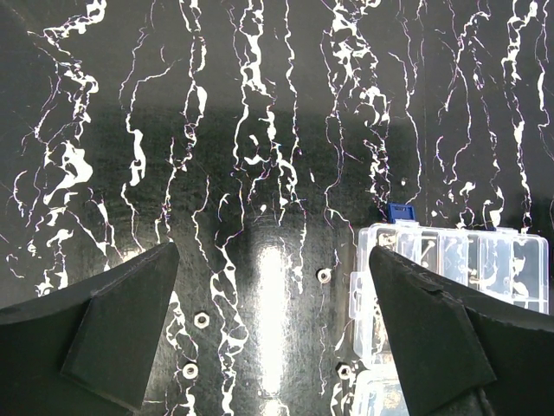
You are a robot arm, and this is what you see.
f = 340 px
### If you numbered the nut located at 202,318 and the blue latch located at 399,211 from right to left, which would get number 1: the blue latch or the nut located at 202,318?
the blue latch

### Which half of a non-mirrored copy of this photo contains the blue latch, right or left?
right

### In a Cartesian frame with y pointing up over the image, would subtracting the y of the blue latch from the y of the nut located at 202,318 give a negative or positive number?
negative

